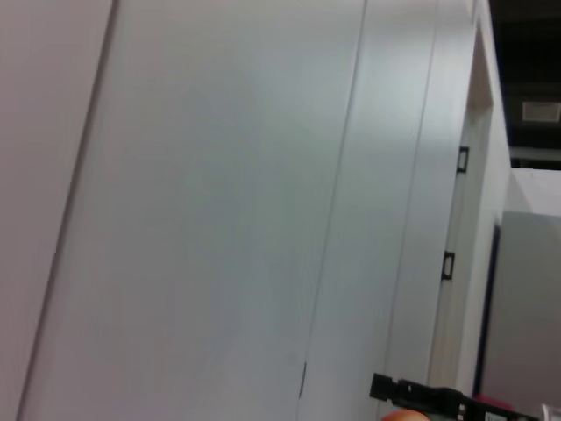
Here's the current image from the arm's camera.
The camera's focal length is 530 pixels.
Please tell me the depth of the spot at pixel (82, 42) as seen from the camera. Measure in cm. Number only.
25.0
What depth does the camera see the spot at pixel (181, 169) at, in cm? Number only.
32.0
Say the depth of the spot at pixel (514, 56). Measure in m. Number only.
2.274
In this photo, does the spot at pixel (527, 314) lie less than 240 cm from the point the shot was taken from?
Yes
